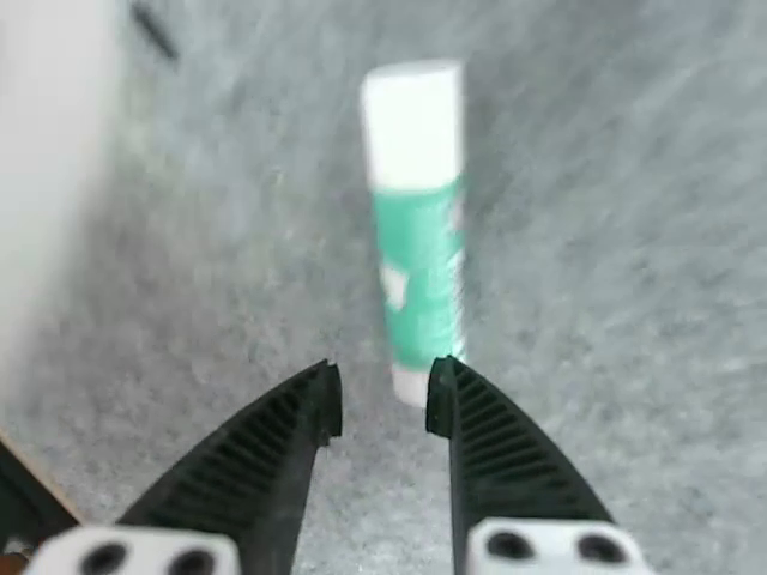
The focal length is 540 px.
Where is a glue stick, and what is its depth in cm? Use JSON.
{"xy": [415, 228], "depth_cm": 12.0}
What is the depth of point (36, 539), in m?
0.215
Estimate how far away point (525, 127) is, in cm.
11.6
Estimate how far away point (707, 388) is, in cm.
15.1
